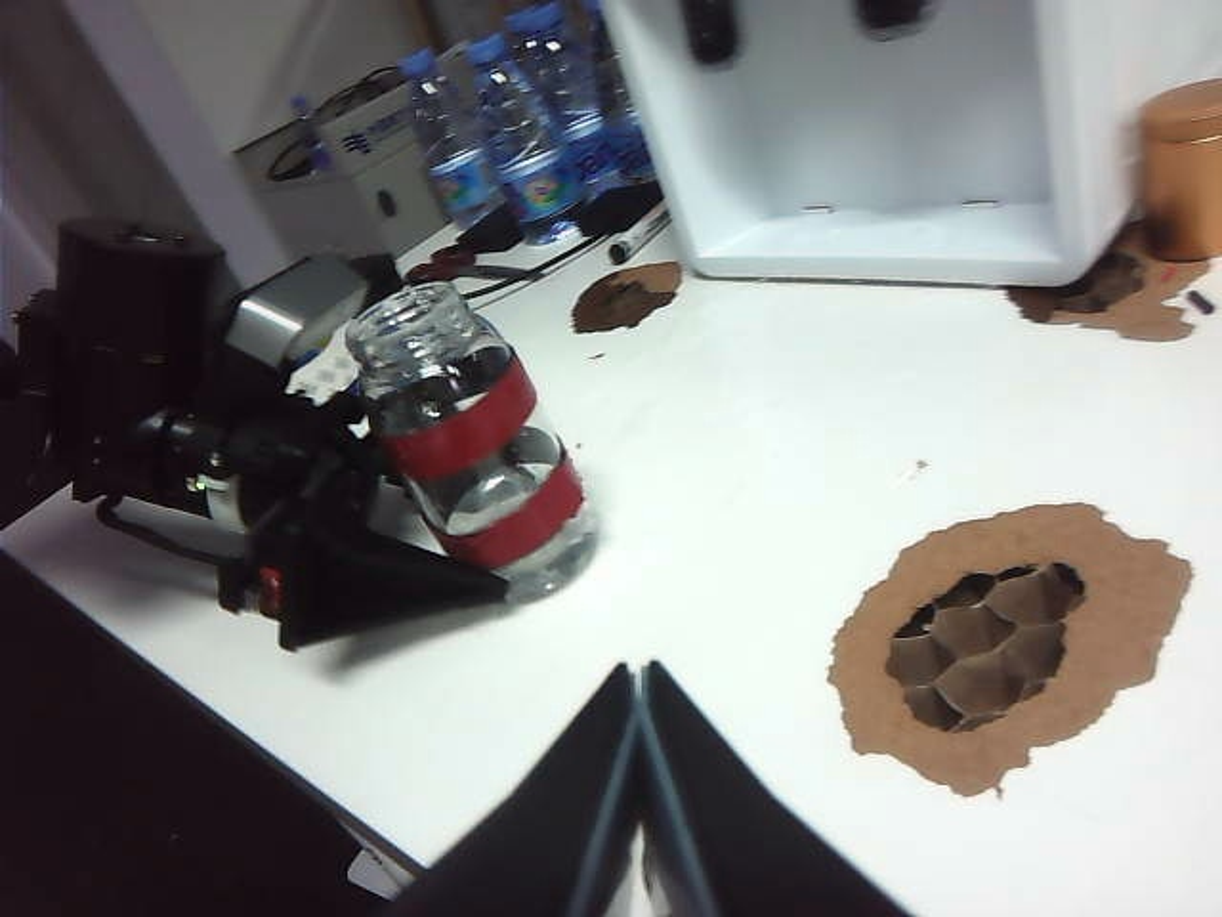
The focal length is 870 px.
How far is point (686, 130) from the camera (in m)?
0.519
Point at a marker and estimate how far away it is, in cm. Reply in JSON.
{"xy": [652, 224], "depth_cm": 67.3}
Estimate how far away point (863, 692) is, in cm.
27.1
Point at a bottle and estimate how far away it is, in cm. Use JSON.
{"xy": [451, 405], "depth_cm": 31.4}
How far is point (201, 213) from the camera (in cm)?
249.9
